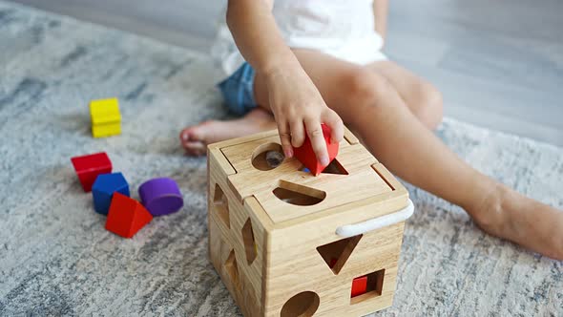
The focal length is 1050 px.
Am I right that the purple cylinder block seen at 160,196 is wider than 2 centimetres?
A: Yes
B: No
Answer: A
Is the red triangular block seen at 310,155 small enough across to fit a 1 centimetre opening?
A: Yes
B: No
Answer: B
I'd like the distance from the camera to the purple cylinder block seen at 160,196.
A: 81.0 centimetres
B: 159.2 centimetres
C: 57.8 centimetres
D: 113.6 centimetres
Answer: D
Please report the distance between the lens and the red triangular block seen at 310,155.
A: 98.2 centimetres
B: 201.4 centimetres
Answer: A
